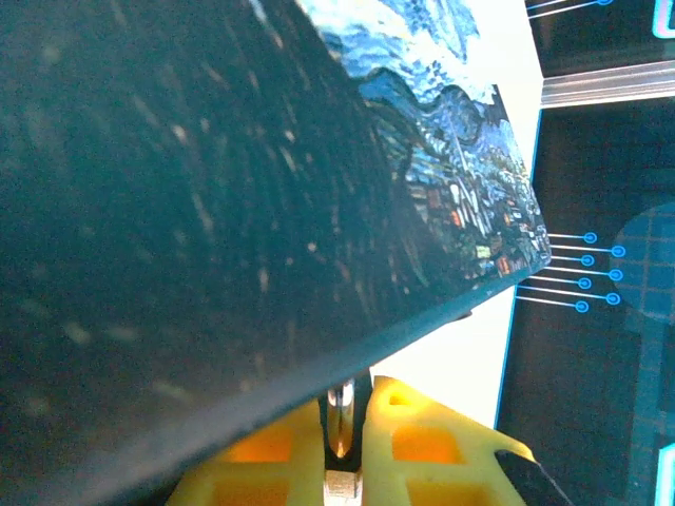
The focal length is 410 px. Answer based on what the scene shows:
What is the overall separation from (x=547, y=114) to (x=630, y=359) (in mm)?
426

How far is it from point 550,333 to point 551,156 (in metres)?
0.303

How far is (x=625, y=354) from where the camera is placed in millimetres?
588

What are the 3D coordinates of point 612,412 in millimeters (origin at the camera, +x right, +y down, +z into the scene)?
(394, 230, 582)

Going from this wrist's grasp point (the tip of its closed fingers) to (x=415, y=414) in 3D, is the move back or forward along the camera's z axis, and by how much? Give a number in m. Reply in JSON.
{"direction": "back", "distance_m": 0.020}

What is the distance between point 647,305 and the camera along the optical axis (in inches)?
23.12

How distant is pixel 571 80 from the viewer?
0.681m

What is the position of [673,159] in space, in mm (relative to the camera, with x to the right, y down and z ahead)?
(502, -139, 607)

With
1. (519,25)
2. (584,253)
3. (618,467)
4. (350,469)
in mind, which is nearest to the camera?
(350,469)

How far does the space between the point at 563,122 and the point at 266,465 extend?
0.805 metres

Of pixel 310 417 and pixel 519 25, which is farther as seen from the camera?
pixel 519 25

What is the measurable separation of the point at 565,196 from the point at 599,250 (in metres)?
0.104

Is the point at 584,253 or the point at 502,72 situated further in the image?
the point at 584,253

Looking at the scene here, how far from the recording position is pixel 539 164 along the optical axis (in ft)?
2.347

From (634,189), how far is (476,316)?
0.375 metres

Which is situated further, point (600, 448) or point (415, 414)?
point (600, 448)

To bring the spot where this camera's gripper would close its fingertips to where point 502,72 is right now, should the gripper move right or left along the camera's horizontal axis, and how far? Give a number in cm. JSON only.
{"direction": "right", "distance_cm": 19.2}

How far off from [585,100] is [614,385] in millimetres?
454

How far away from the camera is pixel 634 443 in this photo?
1.842 feet

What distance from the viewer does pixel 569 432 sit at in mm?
604

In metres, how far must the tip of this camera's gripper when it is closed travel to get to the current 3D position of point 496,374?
0.564

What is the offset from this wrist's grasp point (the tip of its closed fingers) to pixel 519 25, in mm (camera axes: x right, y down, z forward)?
(233, -326, 430)

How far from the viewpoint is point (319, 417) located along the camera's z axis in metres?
0.072

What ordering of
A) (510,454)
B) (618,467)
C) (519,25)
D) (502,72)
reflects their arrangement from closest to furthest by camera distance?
(510,454) < (502,72) < (519,25) < (618,467)

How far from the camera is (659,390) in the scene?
55.9cm

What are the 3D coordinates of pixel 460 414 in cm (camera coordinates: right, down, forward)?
(2.2, 2.9, 7.3)

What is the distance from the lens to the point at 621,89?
25.46 inches
